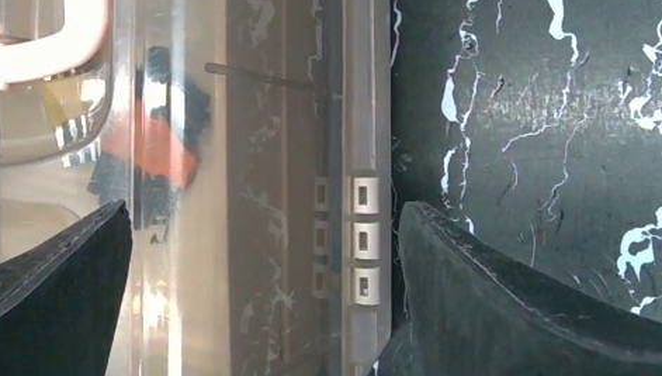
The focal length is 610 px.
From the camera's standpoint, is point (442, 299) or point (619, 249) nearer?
point (442, 299)

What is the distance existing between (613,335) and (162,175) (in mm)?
162

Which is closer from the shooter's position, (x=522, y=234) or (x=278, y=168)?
(x=278, y=168)

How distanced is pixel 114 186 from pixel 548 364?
173 mm

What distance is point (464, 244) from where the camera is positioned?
0.379ft

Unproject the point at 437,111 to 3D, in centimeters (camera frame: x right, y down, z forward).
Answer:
(6.3, -4.6, 37.1)

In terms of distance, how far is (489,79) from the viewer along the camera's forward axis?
0.359 meters

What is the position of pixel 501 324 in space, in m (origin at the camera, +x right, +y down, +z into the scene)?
(0.023, 0.018, 0.088)

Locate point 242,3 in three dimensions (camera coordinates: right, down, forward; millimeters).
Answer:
(-32, -66, 212)

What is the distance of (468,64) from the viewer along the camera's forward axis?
0.363 m

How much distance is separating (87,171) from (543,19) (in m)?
0.261

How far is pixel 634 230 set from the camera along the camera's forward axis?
33.5 cm

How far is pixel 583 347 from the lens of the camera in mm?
67

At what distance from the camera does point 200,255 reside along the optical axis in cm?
20.9

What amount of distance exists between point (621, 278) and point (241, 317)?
0.713 feet

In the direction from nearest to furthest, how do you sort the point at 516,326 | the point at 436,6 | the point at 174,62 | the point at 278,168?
the point at 516,326 → the point at 174,62 → the point at 278,168 → the point at 436,6

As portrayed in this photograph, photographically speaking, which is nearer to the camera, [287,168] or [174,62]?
[174,62]

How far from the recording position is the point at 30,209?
8.83 inches

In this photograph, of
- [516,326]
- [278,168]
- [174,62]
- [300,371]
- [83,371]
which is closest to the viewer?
[516,326]

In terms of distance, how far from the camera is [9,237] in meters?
0.228

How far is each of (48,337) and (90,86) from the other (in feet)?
0.452

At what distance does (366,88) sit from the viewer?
0.277m
